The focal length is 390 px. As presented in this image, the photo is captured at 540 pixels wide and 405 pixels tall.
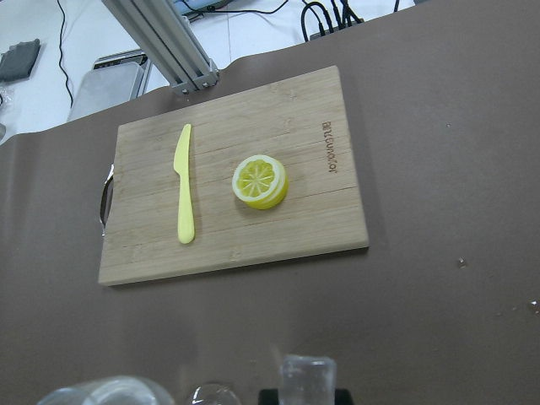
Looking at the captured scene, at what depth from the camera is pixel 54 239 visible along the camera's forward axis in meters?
0.557

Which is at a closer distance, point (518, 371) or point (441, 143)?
point (518, 371)

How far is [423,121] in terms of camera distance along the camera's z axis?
1.453 feet

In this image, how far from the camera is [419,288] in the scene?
374 mm

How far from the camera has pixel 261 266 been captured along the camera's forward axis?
43.7 centimetres

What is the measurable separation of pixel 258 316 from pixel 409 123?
0.902ft

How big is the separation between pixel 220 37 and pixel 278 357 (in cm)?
62.4

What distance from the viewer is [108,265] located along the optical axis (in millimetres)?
487

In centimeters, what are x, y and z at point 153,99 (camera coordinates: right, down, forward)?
(-18.2, -15.6, 60.1)

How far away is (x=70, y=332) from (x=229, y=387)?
229mm

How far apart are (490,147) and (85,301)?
508mm

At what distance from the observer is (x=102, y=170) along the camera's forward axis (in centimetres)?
58.1

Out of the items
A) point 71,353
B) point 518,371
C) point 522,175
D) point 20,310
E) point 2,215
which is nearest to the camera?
point 518,371

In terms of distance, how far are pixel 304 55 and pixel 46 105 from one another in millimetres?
648

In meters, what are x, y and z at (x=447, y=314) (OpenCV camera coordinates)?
(0.162, 0.104, 0.358)

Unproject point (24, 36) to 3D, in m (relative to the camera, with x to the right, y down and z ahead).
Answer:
(-0.660, -0.441, 1.040)

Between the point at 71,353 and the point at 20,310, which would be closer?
the point at 71,353

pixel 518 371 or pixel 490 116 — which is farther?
pixel 490 116

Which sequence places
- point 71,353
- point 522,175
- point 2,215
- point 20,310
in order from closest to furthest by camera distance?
1. point 522,175
2. point 71,353
3. point 20,310
4. point 2,215

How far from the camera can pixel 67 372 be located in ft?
1.522

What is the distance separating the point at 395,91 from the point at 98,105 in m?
0.567

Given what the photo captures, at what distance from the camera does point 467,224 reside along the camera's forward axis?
0.383m

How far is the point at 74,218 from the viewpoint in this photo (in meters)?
0.560
